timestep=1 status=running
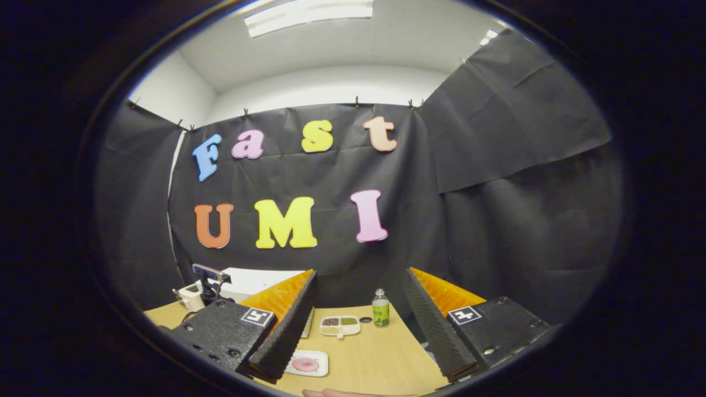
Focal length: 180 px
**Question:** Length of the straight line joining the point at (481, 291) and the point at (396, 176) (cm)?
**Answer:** about 83.0 centimetres

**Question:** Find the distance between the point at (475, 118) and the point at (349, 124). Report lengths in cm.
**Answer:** about 76.0 centimetres

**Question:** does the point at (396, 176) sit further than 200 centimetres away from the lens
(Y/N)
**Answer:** N

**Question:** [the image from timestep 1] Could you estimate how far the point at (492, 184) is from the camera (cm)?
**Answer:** about 56.7 centimetres

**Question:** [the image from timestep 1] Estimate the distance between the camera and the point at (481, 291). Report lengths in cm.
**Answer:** about 54.5 centimetres

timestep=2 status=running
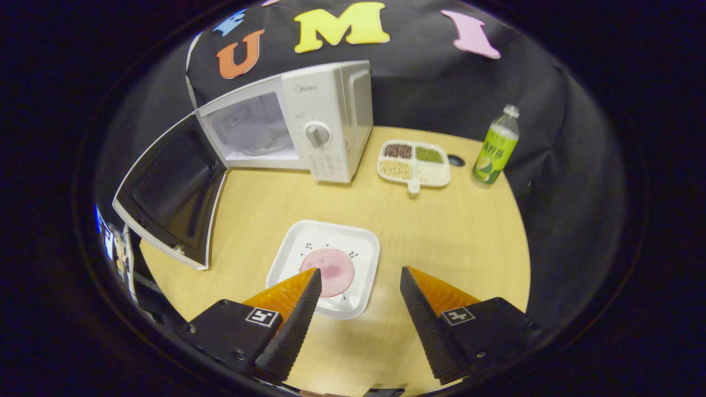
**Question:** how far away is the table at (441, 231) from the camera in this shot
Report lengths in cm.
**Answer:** about 27.2 centimetres

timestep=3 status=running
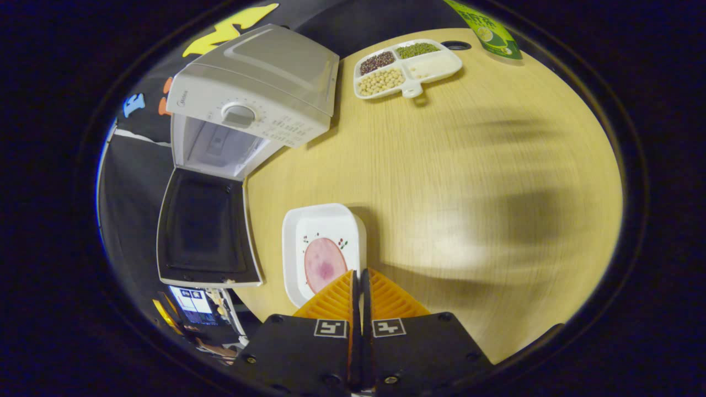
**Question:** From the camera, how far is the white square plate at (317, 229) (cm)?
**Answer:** about 20.9 centimetres

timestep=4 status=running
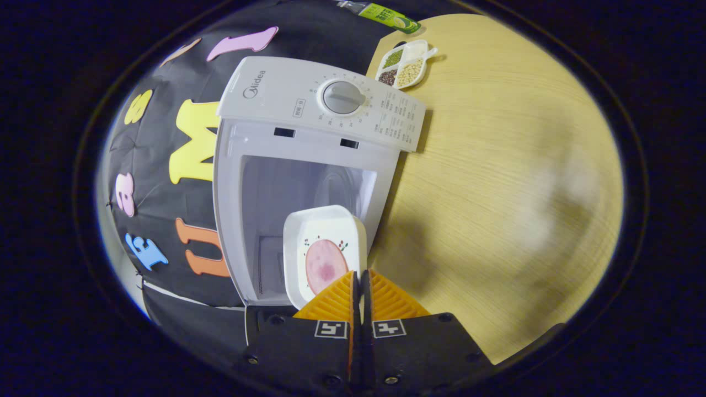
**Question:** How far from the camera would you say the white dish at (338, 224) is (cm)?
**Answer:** about 18.8 centimetres

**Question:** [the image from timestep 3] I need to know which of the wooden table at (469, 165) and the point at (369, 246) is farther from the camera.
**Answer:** the point at (369, 246)

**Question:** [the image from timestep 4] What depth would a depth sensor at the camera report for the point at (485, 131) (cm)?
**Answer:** about 13.8 centimetres

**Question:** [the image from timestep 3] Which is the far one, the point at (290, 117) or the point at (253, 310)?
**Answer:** the point at (253, 310)

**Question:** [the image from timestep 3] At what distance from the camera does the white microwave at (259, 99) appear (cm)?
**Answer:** about 13.7 centimetres

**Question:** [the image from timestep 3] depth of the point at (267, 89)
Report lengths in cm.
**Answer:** about 14.2 centimetres

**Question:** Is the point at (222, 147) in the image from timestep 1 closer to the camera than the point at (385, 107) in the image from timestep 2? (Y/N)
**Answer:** N

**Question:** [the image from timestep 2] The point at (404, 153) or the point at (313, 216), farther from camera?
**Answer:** the point at (404, 153)

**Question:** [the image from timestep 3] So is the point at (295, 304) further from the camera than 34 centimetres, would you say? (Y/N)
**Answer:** N

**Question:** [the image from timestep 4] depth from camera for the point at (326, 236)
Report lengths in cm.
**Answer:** about 19.8 centimetres

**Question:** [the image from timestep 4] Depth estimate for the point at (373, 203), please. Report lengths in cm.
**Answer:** about 25.7 centimetres

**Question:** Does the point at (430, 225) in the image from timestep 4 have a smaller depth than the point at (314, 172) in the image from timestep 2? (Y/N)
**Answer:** Y

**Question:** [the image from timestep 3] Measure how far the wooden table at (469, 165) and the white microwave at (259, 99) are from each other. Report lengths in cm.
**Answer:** about 21.9 centimetres

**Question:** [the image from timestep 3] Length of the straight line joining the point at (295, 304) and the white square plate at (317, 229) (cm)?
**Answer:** about 12.4 centimetres

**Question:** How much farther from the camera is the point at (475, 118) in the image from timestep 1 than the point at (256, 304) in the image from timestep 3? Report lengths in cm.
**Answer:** 21.7 centimetres

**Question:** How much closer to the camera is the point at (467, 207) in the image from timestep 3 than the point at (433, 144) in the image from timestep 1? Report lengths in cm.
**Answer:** 85.3 centimetres

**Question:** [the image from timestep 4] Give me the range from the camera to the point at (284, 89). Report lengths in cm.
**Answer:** about 12.1 centimetres

